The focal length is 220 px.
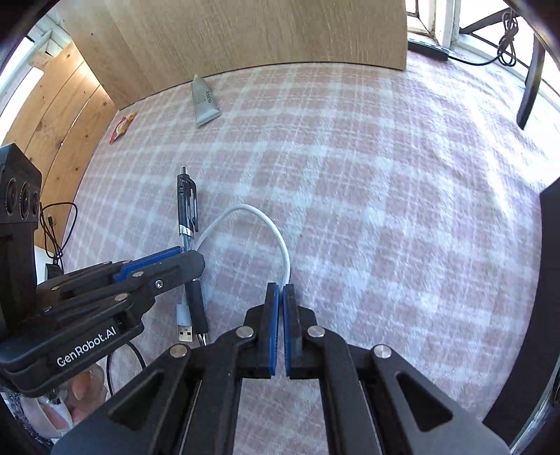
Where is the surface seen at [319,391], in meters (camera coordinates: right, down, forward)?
(0.024, 0.098, 0.105)

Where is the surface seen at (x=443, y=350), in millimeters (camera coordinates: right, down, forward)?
(99, 71, 88)

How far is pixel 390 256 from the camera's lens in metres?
0.12

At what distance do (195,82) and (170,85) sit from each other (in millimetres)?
81

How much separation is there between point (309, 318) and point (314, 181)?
3.52 inches

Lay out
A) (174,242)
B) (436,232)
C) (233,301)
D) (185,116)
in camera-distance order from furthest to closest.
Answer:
(185,116)
(174,242)
(233,301)
(436,232)

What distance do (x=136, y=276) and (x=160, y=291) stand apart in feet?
0.06

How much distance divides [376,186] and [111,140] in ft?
1.45

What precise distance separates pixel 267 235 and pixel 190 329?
0.284 feet

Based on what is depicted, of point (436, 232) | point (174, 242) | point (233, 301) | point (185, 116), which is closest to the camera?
point (436, 232)

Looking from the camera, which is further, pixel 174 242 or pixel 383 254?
pixel 174 242

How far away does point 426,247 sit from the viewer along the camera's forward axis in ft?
0.36

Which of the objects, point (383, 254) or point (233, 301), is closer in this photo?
point (383, 254)

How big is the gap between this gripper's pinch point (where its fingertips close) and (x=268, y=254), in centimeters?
2.6

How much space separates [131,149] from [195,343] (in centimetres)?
27.4

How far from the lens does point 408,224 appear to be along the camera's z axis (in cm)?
11.5

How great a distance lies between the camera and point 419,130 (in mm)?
126

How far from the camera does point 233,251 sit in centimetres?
14.6

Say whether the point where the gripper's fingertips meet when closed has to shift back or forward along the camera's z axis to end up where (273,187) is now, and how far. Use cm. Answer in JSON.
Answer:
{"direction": "forward", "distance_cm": 2.0}

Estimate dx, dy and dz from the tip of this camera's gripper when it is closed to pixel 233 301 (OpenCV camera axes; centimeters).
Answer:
(-3.2, 0.9, 0.8)

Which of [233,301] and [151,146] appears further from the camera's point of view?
[151,146]

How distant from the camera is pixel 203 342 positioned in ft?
0.43

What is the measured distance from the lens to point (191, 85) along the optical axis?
235mm

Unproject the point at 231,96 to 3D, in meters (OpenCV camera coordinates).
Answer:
(-0.053, -0.149, 0.196)

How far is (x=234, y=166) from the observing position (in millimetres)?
166

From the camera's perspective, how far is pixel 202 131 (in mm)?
193

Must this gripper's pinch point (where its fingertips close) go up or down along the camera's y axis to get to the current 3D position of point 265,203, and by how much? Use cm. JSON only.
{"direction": "up", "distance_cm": 5.7}
